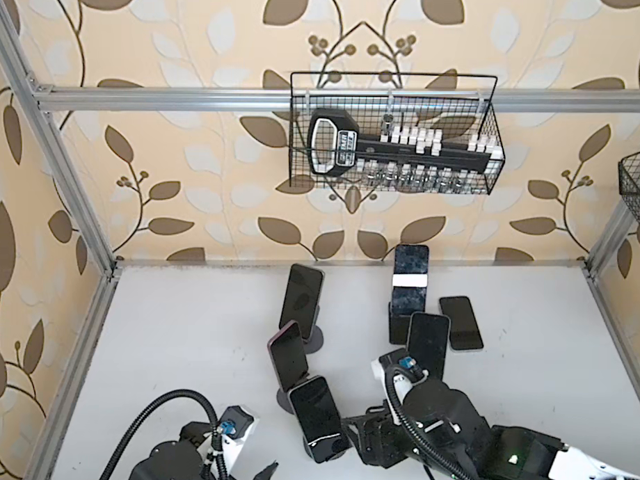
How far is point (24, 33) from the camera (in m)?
0.87
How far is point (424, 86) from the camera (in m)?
0.94
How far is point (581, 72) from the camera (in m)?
0.92
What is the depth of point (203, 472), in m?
0.60
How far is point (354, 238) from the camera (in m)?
1.22
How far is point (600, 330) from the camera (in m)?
1.11
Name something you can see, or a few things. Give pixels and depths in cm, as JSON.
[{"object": "back left phone", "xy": [303, 288], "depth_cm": 100.1}, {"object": "back right phone", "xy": [411, 263], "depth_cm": 103.0}]
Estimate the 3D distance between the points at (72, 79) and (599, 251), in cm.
117.6
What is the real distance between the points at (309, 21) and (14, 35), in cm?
50.1
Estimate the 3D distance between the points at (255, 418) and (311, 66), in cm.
63.0
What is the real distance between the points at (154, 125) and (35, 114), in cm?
21.0
